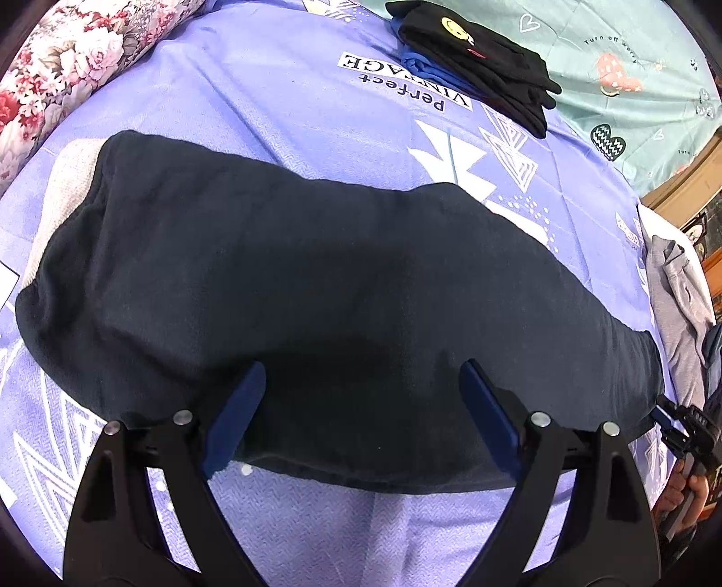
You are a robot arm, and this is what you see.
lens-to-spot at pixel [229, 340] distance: 10.3 cm
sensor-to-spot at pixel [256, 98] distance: 18.7 cm
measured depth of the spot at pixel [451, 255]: 14.7 cm
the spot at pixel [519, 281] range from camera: 15.7 cm
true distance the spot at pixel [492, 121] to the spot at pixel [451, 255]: 26.9 cm
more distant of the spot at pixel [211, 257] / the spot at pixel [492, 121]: the spot at pixel [492, 121]
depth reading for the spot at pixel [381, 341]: 12.1 cm
